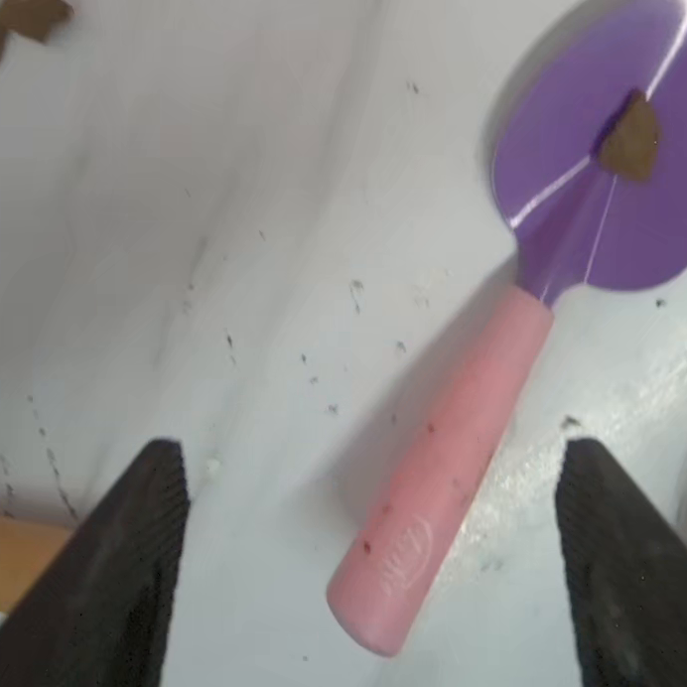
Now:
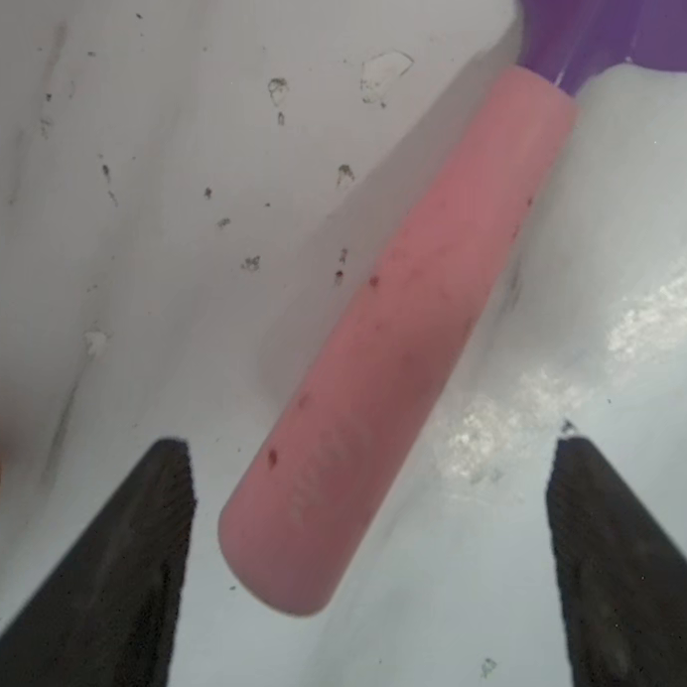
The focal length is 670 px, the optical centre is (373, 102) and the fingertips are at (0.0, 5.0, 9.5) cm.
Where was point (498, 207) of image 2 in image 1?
[507, 379]
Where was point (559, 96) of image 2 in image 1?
[544, 309]
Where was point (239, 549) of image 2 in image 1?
[346, 610]
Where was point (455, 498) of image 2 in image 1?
[470, 582]
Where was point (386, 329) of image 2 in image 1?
[440, 460]
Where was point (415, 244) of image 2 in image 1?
[457, 404]
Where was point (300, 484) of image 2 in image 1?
[388, 565]
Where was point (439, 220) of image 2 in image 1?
[472, 388]
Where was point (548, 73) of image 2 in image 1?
[536, 292]
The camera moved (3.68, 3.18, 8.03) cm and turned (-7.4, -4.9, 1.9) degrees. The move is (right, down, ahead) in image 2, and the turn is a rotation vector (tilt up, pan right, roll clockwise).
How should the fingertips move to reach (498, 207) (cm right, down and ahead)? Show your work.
Match in image 1: (507, 379)
Lens distortion: small, but non-square pixels can throw off triangulation
Depth by eye ≈ 12.7 cm
Right of the camera = (x − centre x) × depth ÷ focal length = (498 − 373) × 12.7 ÷ 670 = 2.4 cm
Down from the camera = (y − centre y) × depth ÷ focal length = (207 − 102) × 12.7 ÷ 670 = 2.0 cm
From the fingertips = (right, down, depth) − fingertips = (2.4, 2.0, 12.7) − (0.0, 5.0, 9.5) = (2.4, -3.0, 3.2) cm
Would closing now pinch that exact spot? no
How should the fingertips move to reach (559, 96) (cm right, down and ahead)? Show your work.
Match in image 1: (544, 309)
Lens distortion: small, but non-square pixels can throw off triangulation
Depth by eye ≈ 12.8 cm
Right of the camera = (x − centre x) × depth ÷ focal length = (559 − 373) × 12.8 ÷ 670 = 3.6 cm
Down from the camera = (y − centre y) × depth ÷ focal length = (96 − 102) × 12.8 ÷ 670 = -0.1 cm
From the fingertips = (right, down, depth) − fingertips = (3.6, -0.1, 12.8) − (0.0, 5.0, 9.5) = (3.6, -5.1, 3.3) cm
Would closing now pinch that exact spot? no
